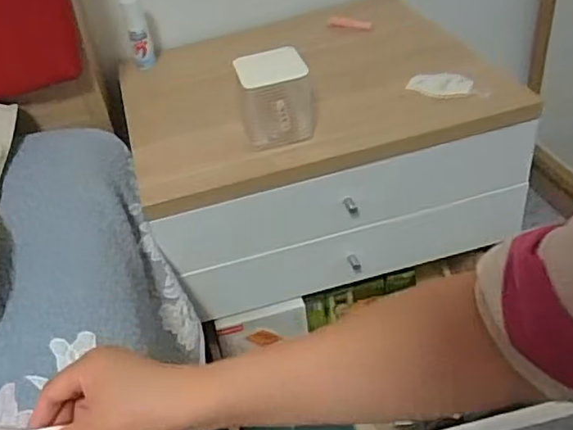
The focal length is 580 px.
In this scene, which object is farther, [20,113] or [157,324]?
[20,113]

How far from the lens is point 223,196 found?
684mm

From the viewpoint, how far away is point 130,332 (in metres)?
0.528

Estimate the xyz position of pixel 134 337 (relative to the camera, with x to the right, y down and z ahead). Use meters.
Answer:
(-0.140, 0.110, 0.528)

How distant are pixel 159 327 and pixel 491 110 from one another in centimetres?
46.0

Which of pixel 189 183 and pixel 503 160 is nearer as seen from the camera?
pixel 189 183

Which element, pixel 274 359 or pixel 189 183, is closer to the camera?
pixel 274 359

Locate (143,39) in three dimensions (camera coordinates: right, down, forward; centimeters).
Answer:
(-23.0, -28.3, 88.6)

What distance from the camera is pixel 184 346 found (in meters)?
0.683

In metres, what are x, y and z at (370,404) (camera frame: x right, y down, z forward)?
(0.049, 0.117, 0.400)

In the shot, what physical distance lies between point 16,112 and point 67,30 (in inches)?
6.63

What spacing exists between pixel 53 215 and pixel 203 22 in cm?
57.7

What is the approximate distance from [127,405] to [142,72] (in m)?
0.655

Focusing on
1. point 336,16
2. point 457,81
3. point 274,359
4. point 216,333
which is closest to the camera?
point 274,359

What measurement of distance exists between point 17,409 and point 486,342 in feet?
1.123

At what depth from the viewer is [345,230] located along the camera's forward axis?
778 millimetres

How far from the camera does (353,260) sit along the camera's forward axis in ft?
2.660

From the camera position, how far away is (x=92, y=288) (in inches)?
21.08

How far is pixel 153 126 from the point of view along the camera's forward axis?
2.655 ft

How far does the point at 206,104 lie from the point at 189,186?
0.182 m

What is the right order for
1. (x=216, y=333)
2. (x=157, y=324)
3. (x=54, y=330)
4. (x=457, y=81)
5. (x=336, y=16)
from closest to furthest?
(x=54, y=330) < (x=157, y=324) < (x=457, y=81) < (x=216, y=333) < (x=336, y=16)

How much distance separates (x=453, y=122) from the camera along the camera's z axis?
0.715 m

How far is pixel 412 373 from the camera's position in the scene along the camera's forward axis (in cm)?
39.6
